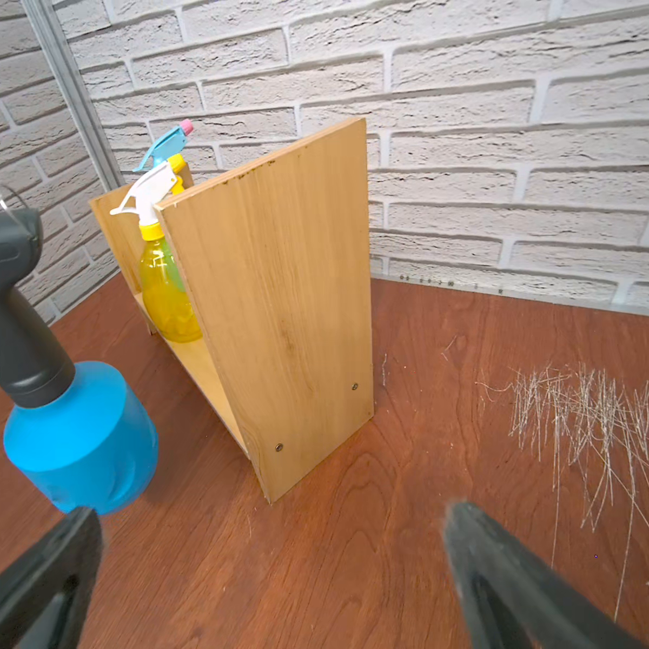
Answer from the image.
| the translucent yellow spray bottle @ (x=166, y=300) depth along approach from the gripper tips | 0.337 m |
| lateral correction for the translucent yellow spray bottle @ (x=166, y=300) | left |
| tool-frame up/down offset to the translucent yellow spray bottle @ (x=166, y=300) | down by 0.089 m |
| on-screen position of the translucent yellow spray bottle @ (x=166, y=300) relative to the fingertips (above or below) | above |
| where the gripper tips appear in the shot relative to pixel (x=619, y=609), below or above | above |
